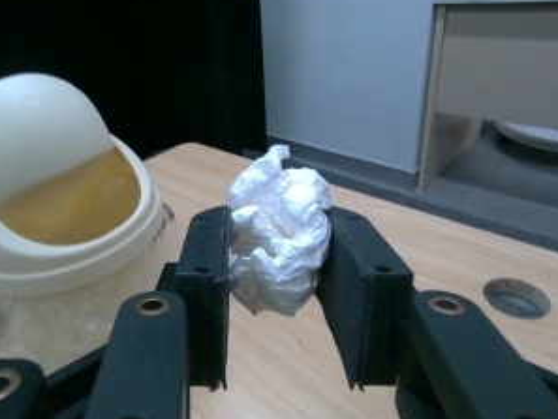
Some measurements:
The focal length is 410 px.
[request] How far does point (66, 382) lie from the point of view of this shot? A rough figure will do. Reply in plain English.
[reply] Maybe 0.06 metres.
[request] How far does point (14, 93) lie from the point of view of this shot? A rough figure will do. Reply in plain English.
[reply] Maybe 0.22 metres.
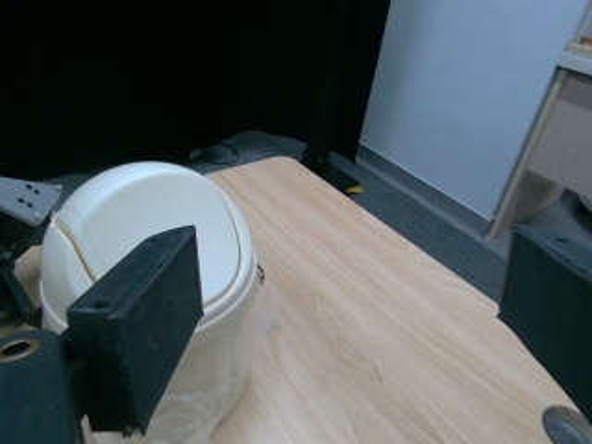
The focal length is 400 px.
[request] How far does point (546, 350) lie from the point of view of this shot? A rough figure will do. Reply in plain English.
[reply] Maybe 0.08 metres.
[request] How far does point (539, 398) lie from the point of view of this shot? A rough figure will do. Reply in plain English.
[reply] Maybe 0.36 metres.
